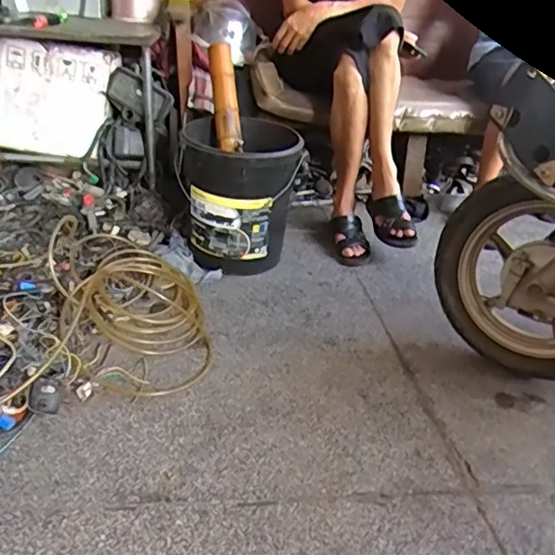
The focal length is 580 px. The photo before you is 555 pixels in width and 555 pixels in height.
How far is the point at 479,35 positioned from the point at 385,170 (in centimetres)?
108.8

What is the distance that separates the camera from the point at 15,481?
0.937 m

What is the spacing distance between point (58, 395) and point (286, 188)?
784mm

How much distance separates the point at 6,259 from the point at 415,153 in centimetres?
142.9

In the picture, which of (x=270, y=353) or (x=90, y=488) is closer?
(x=90, y=488)

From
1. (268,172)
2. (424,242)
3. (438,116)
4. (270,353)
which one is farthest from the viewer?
(438,116)

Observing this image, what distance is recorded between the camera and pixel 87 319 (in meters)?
1.288

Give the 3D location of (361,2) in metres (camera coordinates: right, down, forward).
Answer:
(0.291, -0.950, 1.987)

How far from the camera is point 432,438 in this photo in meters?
1.099

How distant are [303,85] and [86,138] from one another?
0.757 m

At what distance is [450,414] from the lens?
1.165 m

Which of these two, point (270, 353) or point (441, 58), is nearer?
point (270, 353)

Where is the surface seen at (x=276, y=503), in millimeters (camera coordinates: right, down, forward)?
(-2, 366, 934)

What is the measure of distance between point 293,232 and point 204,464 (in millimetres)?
999

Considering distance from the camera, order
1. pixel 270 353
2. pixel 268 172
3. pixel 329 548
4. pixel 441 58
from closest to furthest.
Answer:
pixel 329 548 < pixel 270 353 < pixel 268 172 < pixel 441 58

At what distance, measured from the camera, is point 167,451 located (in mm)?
1013

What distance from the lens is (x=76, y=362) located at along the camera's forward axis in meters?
1.154

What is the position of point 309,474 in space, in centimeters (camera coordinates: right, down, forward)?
(5.5, 33.9, 99.1)

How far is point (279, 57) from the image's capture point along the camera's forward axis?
197.9cm

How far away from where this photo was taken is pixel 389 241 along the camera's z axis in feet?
5.752

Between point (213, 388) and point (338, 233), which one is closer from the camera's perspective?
point (213, 388)

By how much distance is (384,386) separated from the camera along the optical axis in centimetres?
121.5

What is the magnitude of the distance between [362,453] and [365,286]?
633 mm
